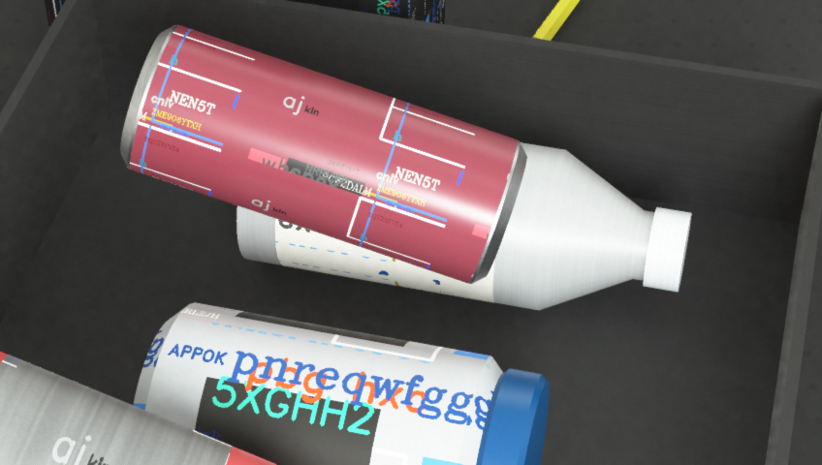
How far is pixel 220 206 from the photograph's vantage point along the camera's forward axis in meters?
0.789

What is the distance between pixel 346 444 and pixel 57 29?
231mm

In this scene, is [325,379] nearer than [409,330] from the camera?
Yes

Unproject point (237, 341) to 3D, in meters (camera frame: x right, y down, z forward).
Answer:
(-0.057, 0.036, 0.640)

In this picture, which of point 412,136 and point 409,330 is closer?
point 412,136

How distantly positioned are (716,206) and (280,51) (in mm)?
186

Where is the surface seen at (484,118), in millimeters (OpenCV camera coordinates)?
(29, -46, 781)

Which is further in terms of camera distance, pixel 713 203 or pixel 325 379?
pixel 713 203

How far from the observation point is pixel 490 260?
665 mm

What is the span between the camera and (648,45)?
86.3cm

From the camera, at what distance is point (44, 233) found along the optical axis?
2.544ft

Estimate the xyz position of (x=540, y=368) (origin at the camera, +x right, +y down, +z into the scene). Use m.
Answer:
(0.048, 0.051, 0.728)

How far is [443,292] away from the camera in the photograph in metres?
0.735

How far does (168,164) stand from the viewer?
2.175ft

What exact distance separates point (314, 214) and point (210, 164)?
0.039 metres

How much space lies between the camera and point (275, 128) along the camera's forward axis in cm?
65.4

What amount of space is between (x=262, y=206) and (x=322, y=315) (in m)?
0.089

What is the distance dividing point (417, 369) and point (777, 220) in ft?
0.704

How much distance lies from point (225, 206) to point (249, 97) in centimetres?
13.9

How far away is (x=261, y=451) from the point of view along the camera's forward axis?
0.624m

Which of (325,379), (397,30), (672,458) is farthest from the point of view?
(397,30)

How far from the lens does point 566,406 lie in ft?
2.347

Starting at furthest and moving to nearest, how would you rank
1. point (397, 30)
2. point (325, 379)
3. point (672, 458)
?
point (397, 30), point (672, 458), point (325, 379)
